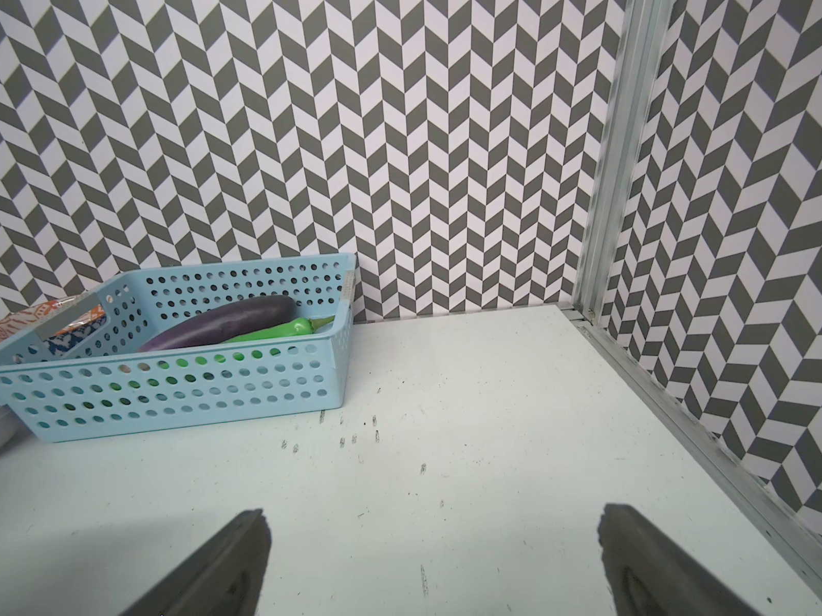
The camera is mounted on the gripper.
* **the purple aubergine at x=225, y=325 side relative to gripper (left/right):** Left.
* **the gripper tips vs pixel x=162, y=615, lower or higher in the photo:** Higher.
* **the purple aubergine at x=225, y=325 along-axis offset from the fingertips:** 298 millimeters.
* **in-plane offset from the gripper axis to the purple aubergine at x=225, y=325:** Left: 227 millimeters, then down: 98 millimeters.
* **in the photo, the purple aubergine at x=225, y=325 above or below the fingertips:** Above.
